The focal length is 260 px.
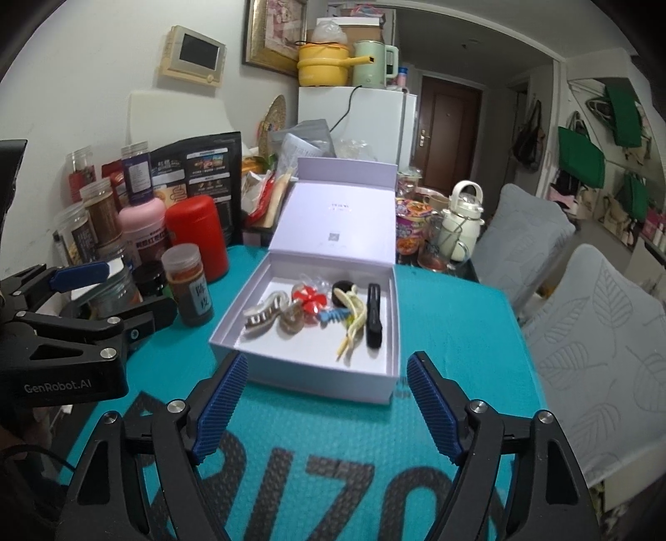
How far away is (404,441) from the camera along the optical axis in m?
0.239

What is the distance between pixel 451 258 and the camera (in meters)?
0.518

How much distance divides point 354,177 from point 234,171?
261 mm

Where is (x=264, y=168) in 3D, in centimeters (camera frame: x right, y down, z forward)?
(-18.7, -34.3, 69.3)

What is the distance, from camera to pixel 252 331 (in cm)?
36.3

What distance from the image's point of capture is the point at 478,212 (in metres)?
0.498

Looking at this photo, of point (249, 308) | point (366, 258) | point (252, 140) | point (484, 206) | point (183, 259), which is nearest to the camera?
point (183, 259)

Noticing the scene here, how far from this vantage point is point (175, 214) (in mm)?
373

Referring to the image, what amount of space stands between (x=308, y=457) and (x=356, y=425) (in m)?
0.065

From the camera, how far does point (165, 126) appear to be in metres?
0.436

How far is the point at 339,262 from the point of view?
43.5 centimetres

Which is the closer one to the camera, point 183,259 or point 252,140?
point 183,259

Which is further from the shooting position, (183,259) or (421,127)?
(421,127)

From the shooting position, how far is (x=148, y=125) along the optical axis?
390 millimetres

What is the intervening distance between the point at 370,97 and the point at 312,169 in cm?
62.4

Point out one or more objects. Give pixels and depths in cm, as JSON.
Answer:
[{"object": "pale lilac box", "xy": [316, 377], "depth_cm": 27.0}, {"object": "blue clip", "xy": [331, 315], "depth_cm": 39.1}, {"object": "red flower clip", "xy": [309, 300], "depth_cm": 38.5}, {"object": "pink bottle", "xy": [142, 227], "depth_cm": 36.1}, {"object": "black clip", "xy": [373, 318], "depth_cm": 36.3}, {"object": "red canister", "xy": [200, 236], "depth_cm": 40.2}]

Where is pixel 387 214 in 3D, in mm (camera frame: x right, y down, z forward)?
(120, -137, 485)

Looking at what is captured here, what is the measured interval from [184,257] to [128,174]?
9.03 inches
